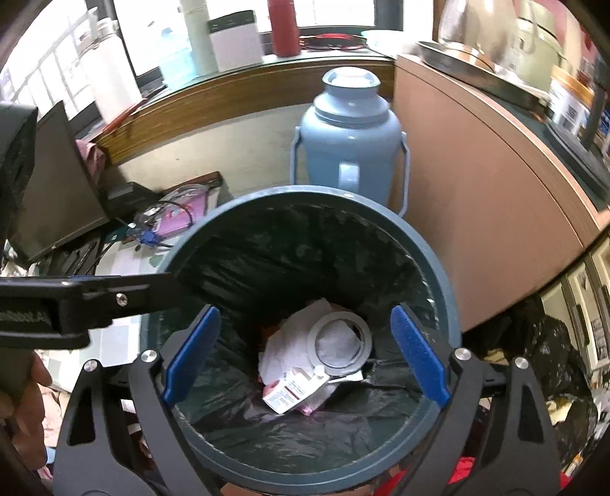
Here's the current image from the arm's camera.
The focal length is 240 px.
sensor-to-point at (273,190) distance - 9.1 inches.
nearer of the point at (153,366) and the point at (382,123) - The point at (153,366).
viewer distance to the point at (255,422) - 7.7 inches.
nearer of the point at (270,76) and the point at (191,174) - The point at (270,76).
